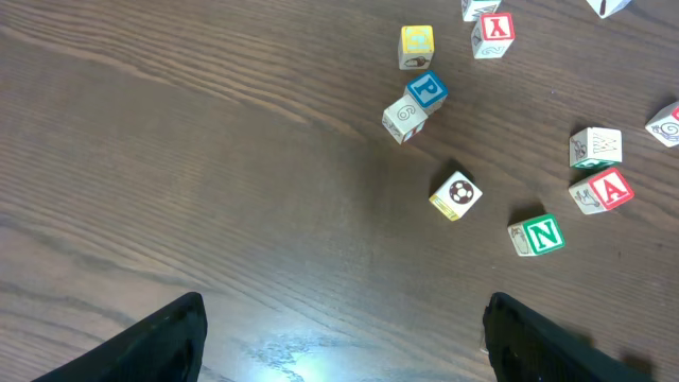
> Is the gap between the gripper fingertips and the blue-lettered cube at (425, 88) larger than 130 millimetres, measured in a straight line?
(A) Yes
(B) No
A
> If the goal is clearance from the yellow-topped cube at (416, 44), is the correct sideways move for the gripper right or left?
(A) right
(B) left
B
